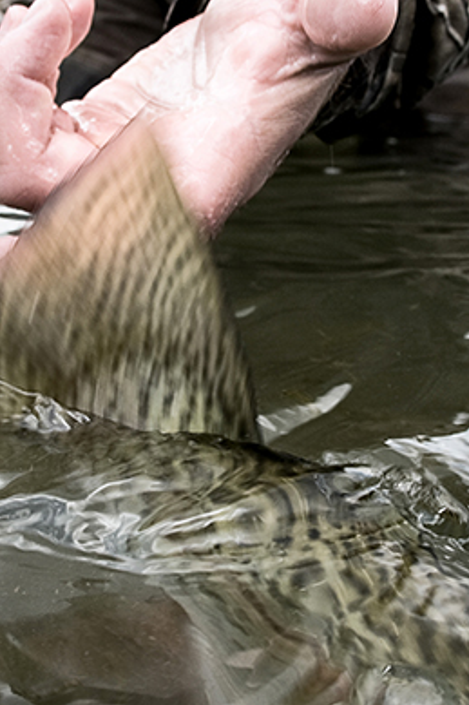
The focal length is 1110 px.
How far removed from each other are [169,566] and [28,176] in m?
0.69

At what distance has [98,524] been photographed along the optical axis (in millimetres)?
1444

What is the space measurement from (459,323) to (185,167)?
3.02 ft

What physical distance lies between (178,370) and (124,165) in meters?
0.29

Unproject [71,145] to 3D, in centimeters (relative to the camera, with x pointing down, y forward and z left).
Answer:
(-33, 177, 26)

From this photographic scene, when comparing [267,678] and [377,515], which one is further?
[377,515]

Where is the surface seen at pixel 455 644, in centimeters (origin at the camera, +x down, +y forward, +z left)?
(32, 123, -24)

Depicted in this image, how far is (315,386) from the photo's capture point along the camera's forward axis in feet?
6.57

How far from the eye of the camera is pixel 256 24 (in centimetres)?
170

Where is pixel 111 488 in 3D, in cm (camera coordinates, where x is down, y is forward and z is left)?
(18, 148, 16)

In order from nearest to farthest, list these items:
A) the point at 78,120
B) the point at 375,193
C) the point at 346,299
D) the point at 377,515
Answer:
the point at 377,515
the point at 78,120
the point at 346,299
the point at 375,193

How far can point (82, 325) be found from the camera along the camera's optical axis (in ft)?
4.73

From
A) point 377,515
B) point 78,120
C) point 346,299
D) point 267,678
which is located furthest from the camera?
point 346,299

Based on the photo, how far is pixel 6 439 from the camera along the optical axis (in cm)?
164

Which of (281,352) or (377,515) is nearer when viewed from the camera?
(377,515)

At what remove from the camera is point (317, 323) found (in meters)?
2.34

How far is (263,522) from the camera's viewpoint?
1.36m

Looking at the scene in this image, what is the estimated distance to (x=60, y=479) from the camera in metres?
1.52

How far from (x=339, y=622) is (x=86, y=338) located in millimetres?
487

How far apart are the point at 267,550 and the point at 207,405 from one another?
0.27 meters

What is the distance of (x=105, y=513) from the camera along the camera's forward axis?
4.76 ft

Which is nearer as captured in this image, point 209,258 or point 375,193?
point 209,258

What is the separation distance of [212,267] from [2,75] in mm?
508
